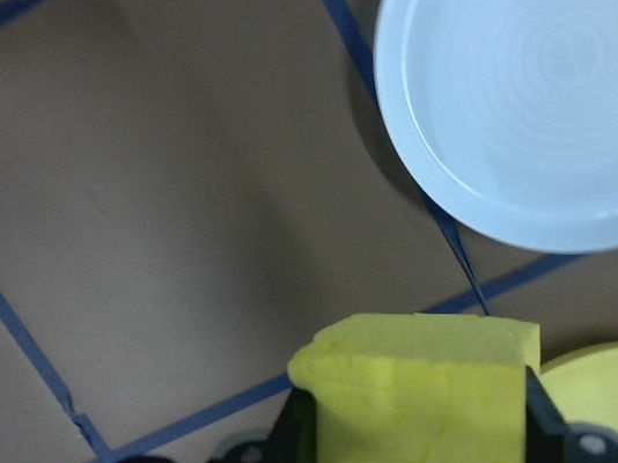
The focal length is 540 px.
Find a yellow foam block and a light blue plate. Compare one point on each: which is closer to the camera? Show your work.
Yellow foam block: at (418, 392), depth ≈ 12.3 cm
Light blue plate: at (557, 67), depth ≈ 24.7 cm
Compare the depths: 12.3 < 24.7
Closer to the camera: yellow foam block
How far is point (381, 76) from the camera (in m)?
0.25
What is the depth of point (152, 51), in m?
0.26
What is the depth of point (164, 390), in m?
0.31
